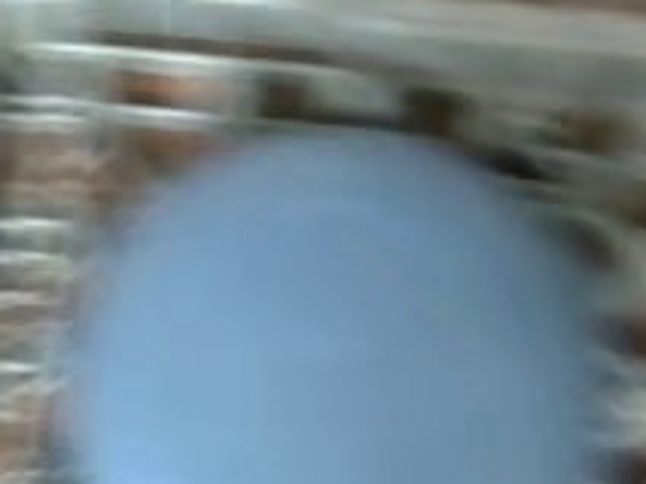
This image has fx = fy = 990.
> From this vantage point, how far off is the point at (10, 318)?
About 402 millimetres.
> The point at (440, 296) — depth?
About 338 millimetres.
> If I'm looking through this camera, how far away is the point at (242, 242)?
About 343 millimetres.
